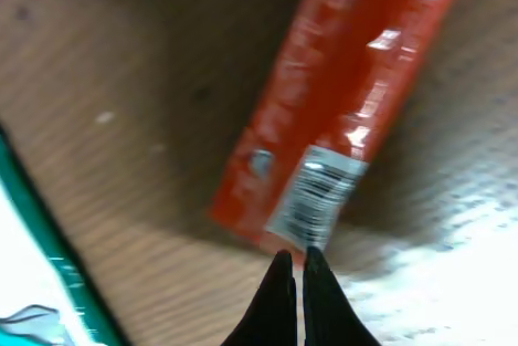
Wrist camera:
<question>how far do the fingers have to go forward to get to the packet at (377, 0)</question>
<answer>0.8 cm</answer>
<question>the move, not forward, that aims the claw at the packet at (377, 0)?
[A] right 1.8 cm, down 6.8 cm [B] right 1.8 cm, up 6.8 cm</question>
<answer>[B]</answer>
